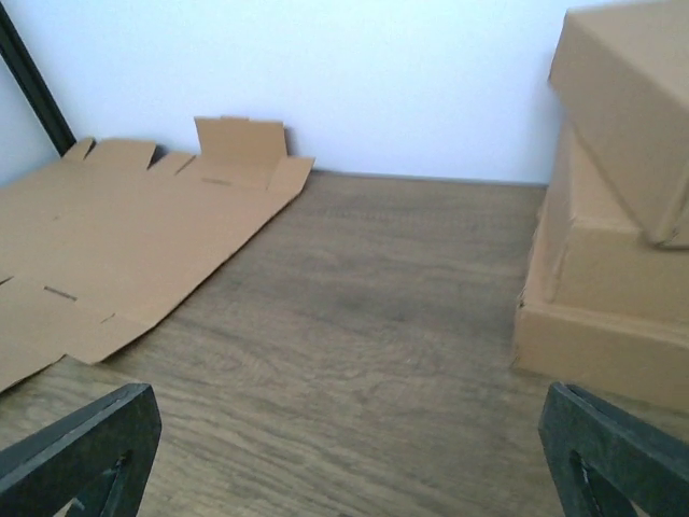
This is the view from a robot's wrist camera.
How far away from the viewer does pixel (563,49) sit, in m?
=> 0.353 metres
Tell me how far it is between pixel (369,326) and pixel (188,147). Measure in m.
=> 0.520 metres
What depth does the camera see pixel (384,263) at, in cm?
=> 41.8 centimetres
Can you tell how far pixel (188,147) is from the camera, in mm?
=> 712 millimetres
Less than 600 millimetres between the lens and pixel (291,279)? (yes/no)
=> yes
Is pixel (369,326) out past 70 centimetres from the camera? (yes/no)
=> no
